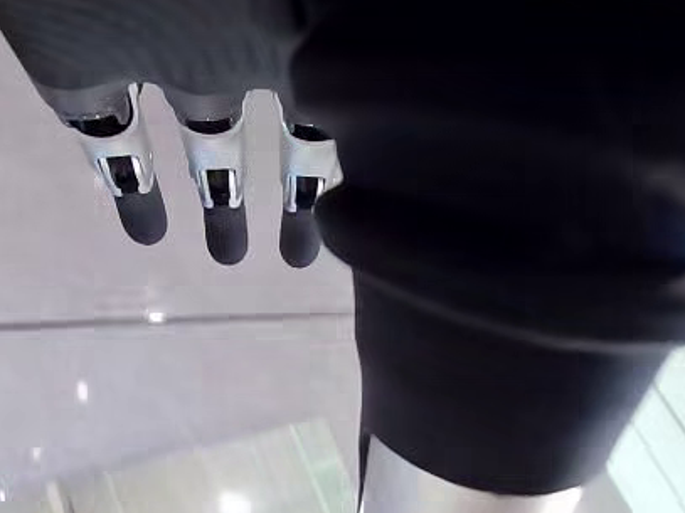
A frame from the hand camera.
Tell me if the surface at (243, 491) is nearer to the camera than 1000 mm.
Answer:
Yes
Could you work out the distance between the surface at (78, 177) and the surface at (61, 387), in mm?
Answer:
331
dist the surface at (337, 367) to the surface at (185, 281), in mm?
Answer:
292
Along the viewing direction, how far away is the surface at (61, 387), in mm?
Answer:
542
